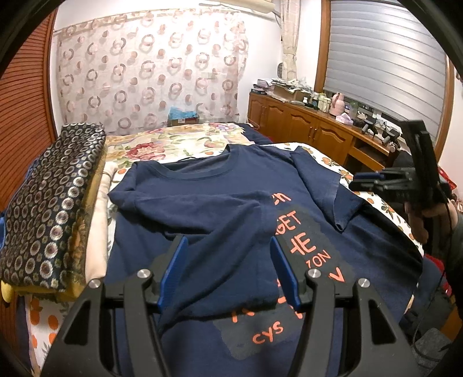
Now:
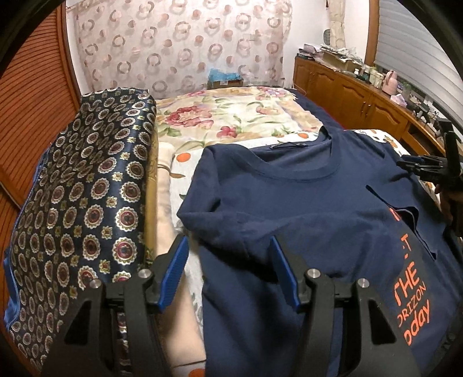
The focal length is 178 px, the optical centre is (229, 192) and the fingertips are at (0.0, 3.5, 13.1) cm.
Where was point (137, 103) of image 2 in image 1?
[94, 134]
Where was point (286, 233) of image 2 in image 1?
[165, 202]
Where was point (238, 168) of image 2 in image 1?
[151, 174]
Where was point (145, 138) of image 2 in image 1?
[91, 157]
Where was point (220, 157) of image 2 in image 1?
[140, 168]
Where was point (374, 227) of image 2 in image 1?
[245, 202]
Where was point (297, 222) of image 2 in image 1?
[174, 198]
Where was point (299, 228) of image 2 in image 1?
[174, 200]
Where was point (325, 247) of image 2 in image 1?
[192, 213]
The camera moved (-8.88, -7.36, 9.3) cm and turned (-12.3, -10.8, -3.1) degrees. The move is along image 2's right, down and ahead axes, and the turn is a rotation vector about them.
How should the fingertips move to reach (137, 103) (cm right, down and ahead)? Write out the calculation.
Same point in image 1: (94, 134)
Lens distortion: too large to triangulate
Depth ≈ 16.1 cm
Right of the camera ≈ -10.3 cm
Down from the camera ≈ -9.9 cm
From the fingertips = (right, down, depth) - fingertips = (-10.3, -9.9, 16.1) - (0.0, 3.5, 13.1) = (-10.3, -13.4, 3.0) cm
Between the fingers? no
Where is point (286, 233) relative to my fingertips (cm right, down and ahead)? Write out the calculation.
Same point in image 1: (165, 202)
Lens distortion: too large to triangulate
Depth ≈ 14.2 cm
Right of the camera ≈ 4.8 cm
Down from the camera ≈ 3.4 cm
From the fingertips = (right, down, depth) - fingertips = (4.8, 3.4, 14.2) - (0.0, 3.5, 13.1) = (4.8, -0.1, 1.1) cm
Between the fingers? maybe
